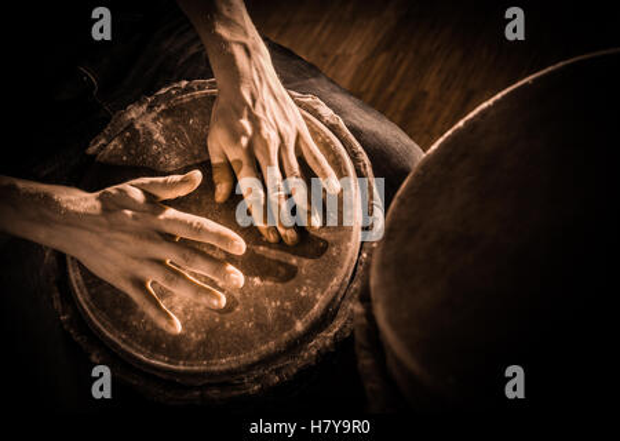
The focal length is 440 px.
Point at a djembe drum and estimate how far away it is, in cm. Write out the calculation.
Location: (273, 273)
Edge pixels: (210, 83), (229, 397)
Apparent span = √((229 − 210)² + (397 − 83)²) = 315 px
True span ≈ 34.0 cm
Distance from the camera = focal length × true span ÷ apparent span = 440 × 34.0 ÷ 315 = 47.5 cm
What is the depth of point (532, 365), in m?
0.306
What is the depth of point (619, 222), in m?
0.323
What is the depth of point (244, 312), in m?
0.468
